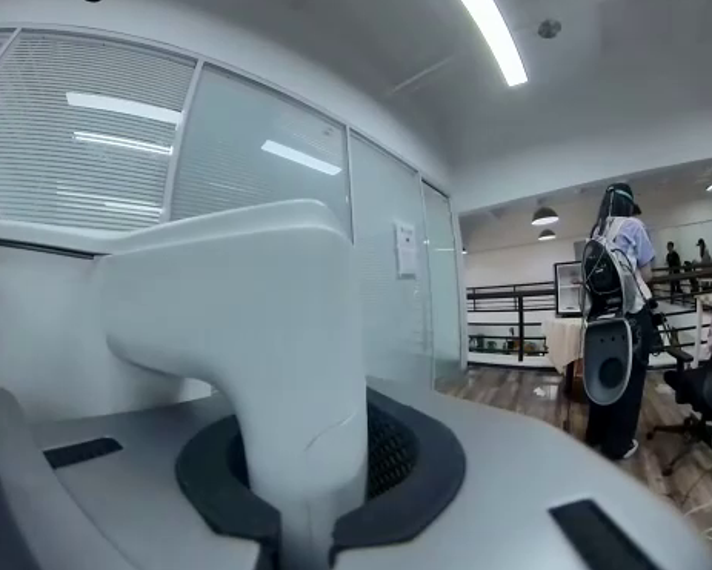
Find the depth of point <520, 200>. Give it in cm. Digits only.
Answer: 243.0
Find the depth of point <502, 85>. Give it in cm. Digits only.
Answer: 200.5
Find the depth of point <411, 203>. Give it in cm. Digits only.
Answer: 206.9
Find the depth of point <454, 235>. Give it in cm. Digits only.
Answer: 286.3
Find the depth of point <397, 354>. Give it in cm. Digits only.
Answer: 179.5
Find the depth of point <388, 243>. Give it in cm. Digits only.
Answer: 175.0
